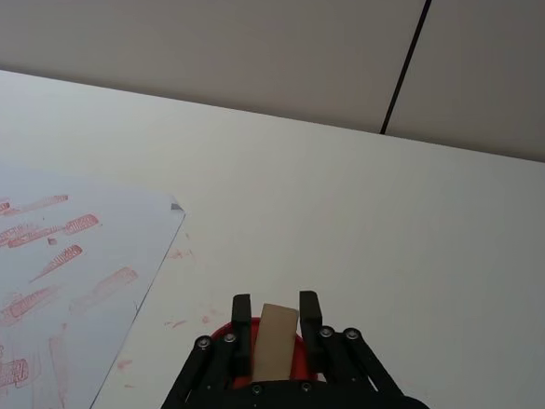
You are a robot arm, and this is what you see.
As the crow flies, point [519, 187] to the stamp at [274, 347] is 28 centimeters.
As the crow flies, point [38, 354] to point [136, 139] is 19 centimeters.
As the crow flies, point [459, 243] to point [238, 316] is 20 centimeters.
